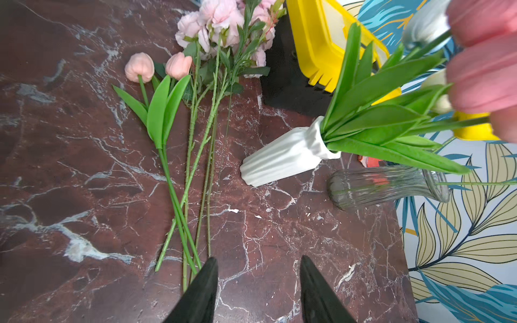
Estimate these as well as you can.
With 10cm more along my pointing direction, would I still be short of the white vase at (295, 153)?
a) No
b) Yes
Answer:
b)
How far across, left or right, is the white vase at (295, 153) from the jaws?
a) 4.9cm right
b) 4.9cm left
Answer:
a)
